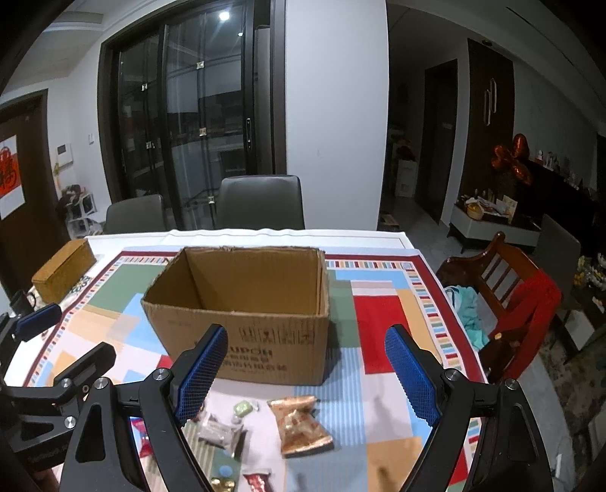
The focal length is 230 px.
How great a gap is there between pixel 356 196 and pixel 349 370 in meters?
1.252

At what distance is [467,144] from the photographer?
1720 mm

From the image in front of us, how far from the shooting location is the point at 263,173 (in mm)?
1461

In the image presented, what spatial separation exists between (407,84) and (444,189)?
6.595ft

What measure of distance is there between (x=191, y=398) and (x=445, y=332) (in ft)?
1.464

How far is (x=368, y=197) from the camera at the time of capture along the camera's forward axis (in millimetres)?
1411

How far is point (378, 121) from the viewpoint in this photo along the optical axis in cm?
113.7

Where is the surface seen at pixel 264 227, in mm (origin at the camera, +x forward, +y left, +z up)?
(969, 177, 141)

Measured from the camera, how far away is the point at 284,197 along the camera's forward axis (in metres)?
0.946

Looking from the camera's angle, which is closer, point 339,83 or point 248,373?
point 248,373

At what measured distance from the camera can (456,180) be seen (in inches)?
80.37

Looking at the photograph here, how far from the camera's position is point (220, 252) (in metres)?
0.356

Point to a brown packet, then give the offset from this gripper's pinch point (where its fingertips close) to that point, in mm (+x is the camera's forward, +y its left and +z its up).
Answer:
(301, 426), offset (99, 7, -161)

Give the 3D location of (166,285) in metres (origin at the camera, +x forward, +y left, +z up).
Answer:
(0.300, 0.206, -0.037)

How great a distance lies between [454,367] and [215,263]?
44.2 cm

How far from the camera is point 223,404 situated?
276 mm

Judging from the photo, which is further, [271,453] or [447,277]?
[447,277]

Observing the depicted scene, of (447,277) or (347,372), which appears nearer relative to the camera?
(347,372)
